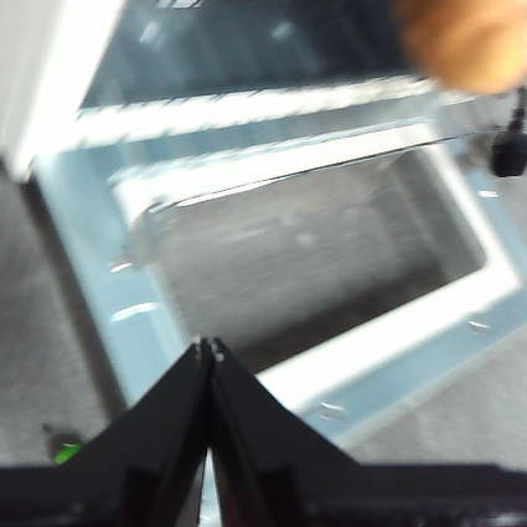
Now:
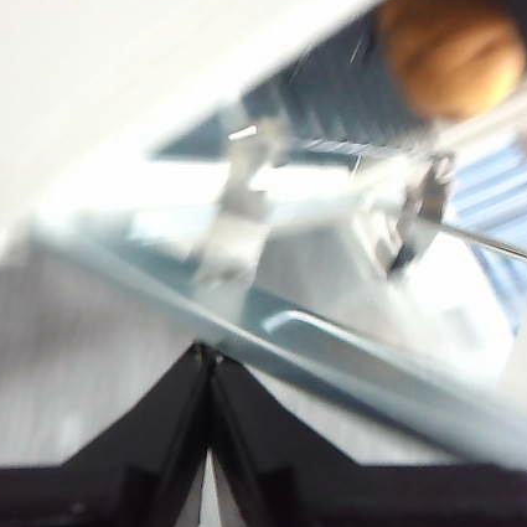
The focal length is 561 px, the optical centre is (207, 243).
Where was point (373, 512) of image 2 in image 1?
on the gripper
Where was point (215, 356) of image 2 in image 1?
on the gripper
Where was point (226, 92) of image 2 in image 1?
[100, 27]
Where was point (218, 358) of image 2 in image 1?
on the gripper
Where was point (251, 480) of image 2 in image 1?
on the gripper
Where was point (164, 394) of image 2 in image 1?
on the gripper
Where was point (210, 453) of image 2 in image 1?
on the gripper
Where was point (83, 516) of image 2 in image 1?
on the gripper
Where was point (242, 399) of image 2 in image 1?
on the gripper
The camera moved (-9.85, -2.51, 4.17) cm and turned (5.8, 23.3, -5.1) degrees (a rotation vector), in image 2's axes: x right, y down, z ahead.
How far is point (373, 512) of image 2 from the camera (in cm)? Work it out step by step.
Same point in image 1: it moves with the camera, so can't triangulate
Estimated depth ≈ 5.2 cm
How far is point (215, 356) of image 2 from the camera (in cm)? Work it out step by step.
Same point in image 1: it moves with the camera, so can't triangulate
Estimated depth ≈ 11.9 cm
